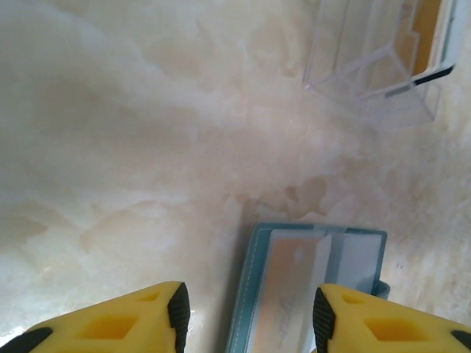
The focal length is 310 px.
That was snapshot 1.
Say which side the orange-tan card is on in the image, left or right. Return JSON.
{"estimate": "right"}
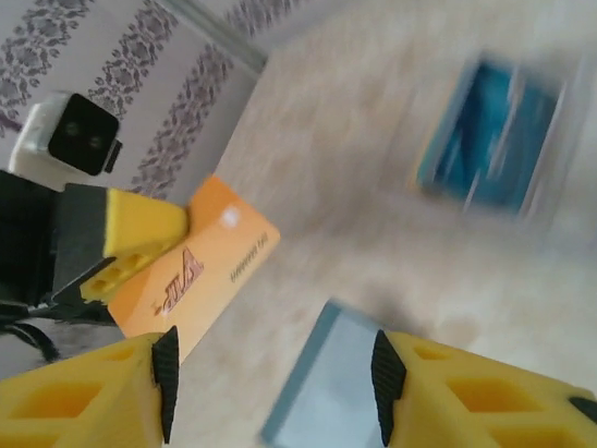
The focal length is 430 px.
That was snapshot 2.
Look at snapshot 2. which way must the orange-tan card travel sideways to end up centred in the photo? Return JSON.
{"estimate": "right"}
